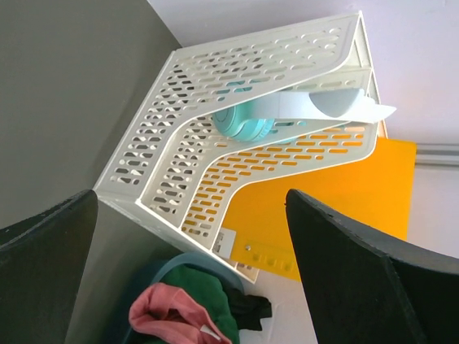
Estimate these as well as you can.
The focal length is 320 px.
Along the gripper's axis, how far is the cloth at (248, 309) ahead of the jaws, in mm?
That'd be 52 millimeters.

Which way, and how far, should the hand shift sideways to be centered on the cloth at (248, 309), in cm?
Roughly 8 centimeters to the right for the cloth at (248, 309).

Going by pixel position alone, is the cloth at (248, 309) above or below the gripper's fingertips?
In the frame, the cloth at (248, 309) is below the gripper's fingertips.

